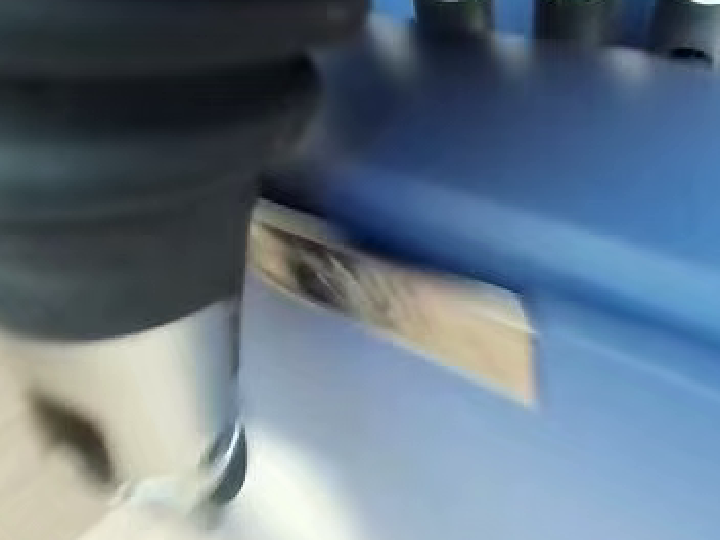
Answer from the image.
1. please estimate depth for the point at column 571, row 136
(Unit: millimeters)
95 millimeters.
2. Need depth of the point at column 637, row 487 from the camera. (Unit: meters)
0.096 meters.
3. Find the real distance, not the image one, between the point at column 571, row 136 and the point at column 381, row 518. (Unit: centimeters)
10.1 centimeters.
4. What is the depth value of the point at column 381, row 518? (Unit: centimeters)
15.3 centimeters.
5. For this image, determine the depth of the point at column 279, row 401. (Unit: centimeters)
13.3 centimeters.
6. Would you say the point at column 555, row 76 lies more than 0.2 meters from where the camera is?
No.
